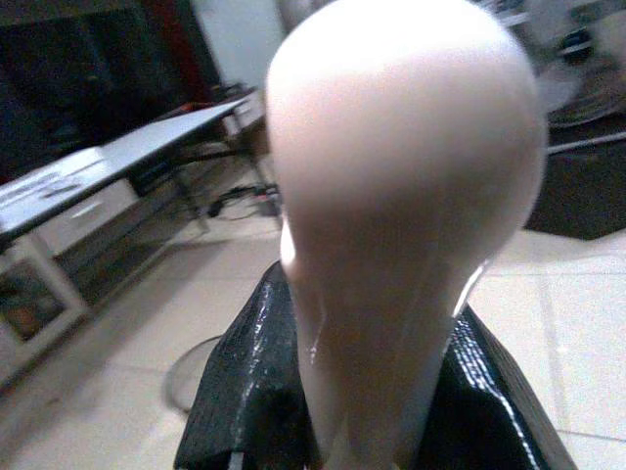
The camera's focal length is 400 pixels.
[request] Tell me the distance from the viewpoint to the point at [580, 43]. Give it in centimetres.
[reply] approximately 98.4 cm
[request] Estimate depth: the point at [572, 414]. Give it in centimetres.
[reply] approximately 83.8 cm
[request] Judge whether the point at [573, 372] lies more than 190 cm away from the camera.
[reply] no
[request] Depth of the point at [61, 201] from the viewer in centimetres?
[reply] approximately 102.9 cm
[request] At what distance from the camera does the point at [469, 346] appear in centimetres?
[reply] approximately 5.9 cm
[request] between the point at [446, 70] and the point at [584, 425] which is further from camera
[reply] the point at [584, 425]
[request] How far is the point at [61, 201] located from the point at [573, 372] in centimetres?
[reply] approximately 132.1 cm
